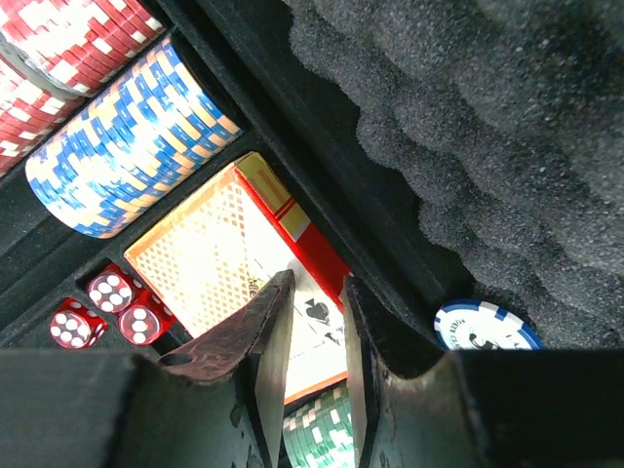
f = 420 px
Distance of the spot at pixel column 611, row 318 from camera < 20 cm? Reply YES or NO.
YES
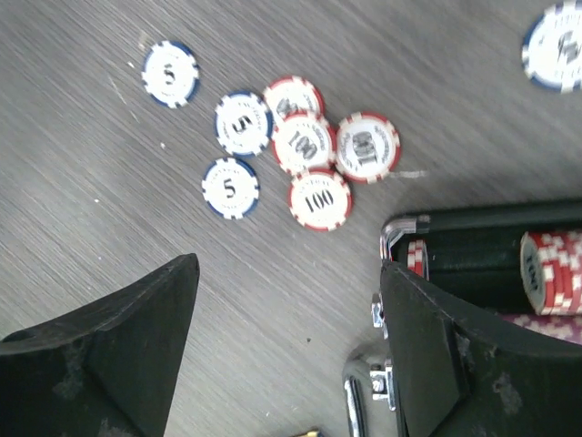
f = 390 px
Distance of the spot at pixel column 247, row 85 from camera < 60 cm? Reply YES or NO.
YES
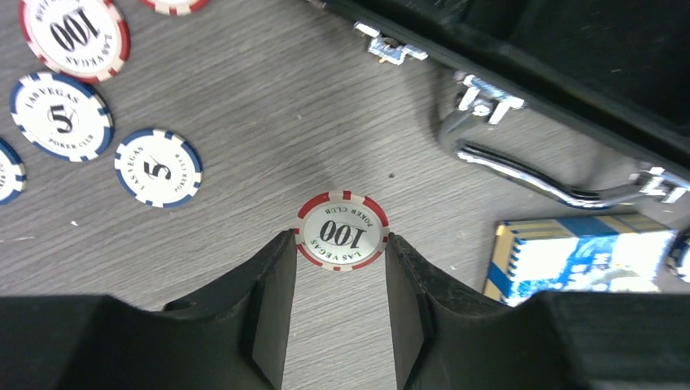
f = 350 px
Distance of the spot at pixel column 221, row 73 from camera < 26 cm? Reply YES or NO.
YES
